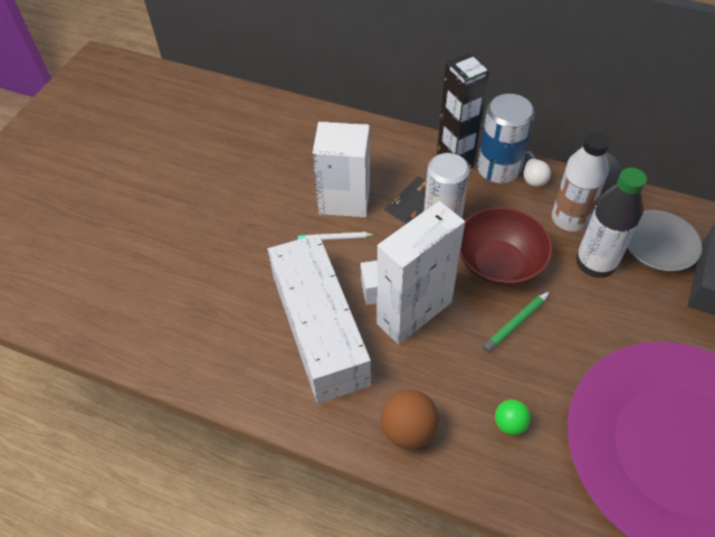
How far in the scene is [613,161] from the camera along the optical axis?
981 mm

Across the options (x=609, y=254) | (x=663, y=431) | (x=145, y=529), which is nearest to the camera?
(x=663, y=431)

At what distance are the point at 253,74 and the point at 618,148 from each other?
2.422 ft

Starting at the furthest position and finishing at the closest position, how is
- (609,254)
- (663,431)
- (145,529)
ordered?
(145,529) → (609,254) → (663,431)

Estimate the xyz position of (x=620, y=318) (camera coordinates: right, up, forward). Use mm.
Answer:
(344, -65, 905)

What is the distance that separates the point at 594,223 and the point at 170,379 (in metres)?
0.570

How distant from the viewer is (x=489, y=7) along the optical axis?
111.9 centimetres

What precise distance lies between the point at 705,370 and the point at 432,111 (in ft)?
2.322

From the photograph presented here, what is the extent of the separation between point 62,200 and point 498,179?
65.4 centimetres

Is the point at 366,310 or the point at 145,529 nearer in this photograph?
the point at 366,310

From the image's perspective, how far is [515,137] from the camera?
3.163 ft

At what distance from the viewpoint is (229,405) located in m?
0.846

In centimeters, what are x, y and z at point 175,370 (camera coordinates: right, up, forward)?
(-22.8, -12.8, 87.5)

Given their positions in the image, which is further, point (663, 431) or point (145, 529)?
point (145, 529)

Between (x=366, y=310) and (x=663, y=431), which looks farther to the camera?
(x=366, y=310)

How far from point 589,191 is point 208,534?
1114mm

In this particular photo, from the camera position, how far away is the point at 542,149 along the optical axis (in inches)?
51.42

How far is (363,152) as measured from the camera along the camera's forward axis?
0.916 metres

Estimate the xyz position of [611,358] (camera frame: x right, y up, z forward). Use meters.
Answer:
(0.314, -0.111, 0.855)

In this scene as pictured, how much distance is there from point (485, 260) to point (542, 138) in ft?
1.417

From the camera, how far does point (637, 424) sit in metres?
0.816

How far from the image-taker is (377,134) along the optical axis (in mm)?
1112

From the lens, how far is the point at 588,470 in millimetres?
776
